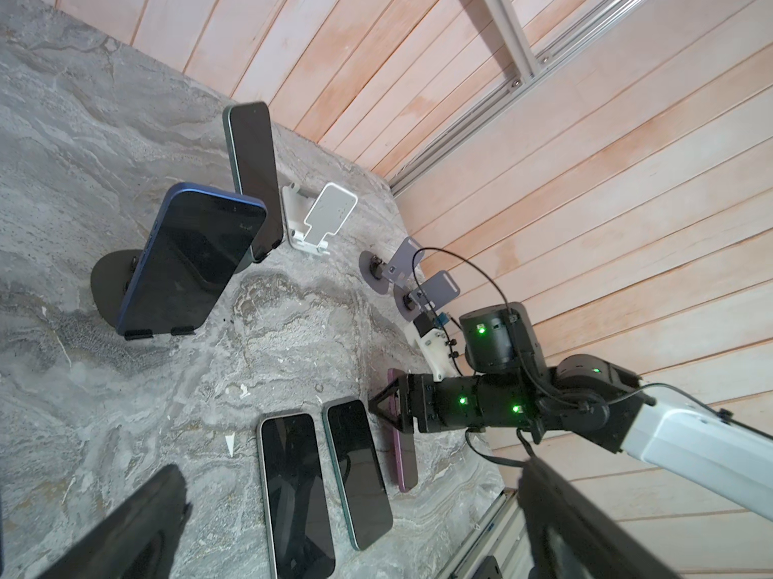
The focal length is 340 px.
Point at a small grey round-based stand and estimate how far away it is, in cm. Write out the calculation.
Position in the image: (113, 268)
Endpoints: (99, 312), (120, 250)
Apparent size = √((120 - 99)² + (312 - 250)²) = 65 px
True size ≈ 6.0 cm
Distance from the camera = focal length · true size / apparent size = 340 · 6.0 / 65 = 31.4 cm
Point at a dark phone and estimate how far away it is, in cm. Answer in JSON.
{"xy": [295, 504], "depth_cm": 34.0}
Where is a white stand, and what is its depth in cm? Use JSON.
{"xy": [316, 218], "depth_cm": 49.5}
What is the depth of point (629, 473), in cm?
61.0
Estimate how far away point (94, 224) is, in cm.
32.1
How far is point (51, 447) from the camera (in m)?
0.24
